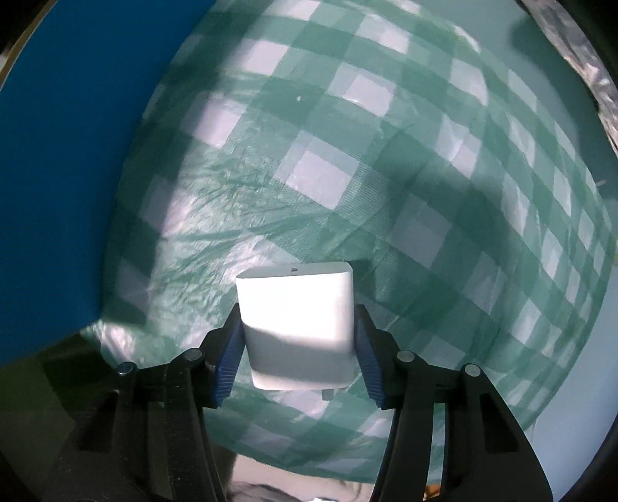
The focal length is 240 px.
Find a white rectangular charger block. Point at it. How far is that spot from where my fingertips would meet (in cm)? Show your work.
Where the fingertips would meet: pixel (301, 315), depth ≈ 12.9 cm
White rectangular charger block: pixel (297, 311), depth ≈ 9.1 cm
Forward = object depth - fingertip depth = 9.1 - 12.9 = -3.8 cm
Right of the fingertips ≈ -0.2 cm
Down from the fingertips ≈ -1.2 cm
Total distance = sqrt(forward^2 + right^2 + down^2) = sqrt((-3.8)^2 + (-0.2)^2 + (-1.2)^2) = 4.0 cm
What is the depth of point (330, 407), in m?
0.126
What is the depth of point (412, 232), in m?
0.113
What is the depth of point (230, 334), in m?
0.087
